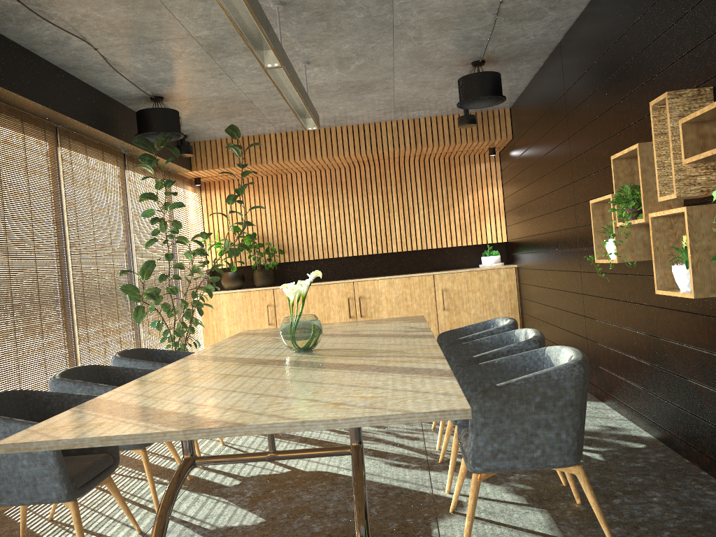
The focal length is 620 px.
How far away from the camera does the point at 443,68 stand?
21.8ft

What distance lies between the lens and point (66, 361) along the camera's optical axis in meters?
5.68

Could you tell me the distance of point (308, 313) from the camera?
31.1 feet

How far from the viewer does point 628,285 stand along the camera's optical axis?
16.0ft

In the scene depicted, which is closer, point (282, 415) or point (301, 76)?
point (282, 415)

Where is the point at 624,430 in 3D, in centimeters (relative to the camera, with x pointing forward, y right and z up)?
(487, 209, -127)

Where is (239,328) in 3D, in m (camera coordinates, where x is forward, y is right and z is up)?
(9.56, -1.83, -0.92)

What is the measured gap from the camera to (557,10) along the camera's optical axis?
5307 millimetres

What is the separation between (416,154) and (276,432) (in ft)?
24.7

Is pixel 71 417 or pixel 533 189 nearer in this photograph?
pixel 71 417

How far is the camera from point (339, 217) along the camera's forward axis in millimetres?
10249

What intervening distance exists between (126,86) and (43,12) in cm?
181

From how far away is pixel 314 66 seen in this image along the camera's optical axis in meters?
6.19

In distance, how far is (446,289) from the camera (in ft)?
30.7

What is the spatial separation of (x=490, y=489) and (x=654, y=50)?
3014 mm

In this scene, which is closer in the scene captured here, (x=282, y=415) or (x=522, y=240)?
(x=282, y=415)

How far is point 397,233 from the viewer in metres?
10.00

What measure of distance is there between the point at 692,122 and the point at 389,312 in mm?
6466

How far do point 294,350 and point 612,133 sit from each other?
3.02 m

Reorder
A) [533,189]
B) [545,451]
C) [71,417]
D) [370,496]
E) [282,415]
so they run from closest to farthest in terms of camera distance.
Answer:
1. [282,415]
2. [71,417]
3. [545,451]
4. [370,496]
5. [533,189]

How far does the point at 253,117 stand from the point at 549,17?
3962mm

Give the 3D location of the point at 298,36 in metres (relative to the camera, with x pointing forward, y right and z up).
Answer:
(5.36, -0.51, 2.00)

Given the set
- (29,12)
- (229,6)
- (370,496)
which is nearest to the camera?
(229,6)
